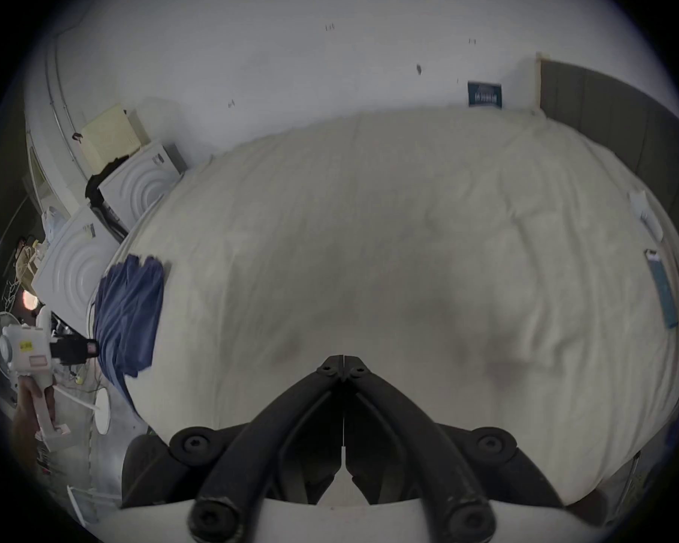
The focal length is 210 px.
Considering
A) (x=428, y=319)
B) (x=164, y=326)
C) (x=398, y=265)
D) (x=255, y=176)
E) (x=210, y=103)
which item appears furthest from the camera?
(x=210, y=103)

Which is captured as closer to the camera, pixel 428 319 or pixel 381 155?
pixel 428 319

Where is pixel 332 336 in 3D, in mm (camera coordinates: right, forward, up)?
(-6, 189, -60)

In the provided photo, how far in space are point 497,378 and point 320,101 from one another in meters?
1.15

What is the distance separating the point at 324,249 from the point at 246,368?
6.42 inches

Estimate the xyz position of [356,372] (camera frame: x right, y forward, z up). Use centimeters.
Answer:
(0.8, 8.8, -4.5)

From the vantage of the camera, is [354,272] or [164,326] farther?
[164,326]

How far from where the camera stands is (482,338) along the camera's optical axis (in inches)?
5.86

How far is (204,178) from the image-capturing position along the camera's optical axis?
68.6 centimetres

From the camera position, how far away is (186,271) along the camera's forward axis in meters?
0.32

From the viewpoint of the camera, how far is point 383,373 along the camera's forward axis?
159 mm

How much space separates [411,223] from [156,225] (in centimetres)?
81.6

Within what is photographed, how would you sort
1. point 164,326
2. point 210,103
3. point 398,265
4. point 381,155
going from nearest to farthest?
point 398,265, point 164,326, point 381,155, point 210,103

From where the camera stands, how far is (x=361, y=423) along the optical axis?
7.4cm

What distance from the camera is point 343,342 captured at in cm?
18.3

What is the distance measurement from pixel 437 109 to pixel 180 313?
973 mm

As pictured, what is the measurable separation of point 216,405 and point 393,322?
0.669ft

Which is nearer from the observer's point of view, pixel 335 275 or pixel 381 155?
pixel 335 275

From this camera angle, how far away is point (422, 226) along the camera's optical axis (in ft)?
0.79

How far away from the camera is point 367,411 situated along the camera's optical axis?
0.229 feet

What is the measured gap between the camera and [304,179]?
1.282 ft

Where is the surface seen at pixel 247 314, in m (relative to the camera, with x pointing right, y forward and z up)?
(-0.106, 0.229, -0.050)

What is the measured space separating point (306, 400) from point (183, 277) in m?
0.36
